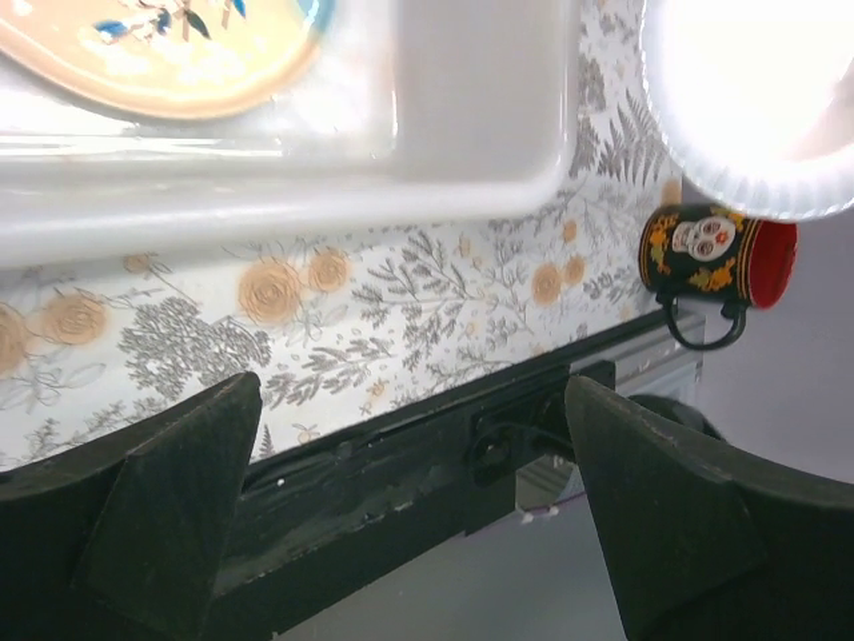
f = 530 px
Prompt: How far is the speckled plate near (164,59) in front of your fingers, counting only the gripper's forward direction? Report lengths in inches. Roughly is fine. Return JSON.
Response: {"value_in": 7}

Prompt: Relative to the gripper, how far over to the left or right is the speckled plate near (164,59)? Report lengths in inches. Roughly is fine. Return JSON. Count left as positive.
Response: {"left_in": 5}

